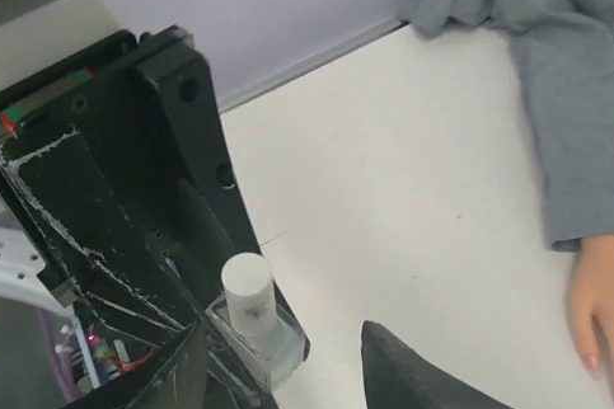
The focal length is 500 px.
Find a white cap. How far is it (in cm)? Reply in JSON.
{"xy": [245, 272], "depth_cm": 15.0}
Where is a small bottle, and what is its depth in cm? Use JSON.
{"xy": [259, 329], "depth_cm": 16.4}
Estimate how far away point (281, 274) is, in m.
0.551
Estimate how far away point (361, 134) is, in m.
0.619
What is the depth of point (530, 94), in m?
0.563
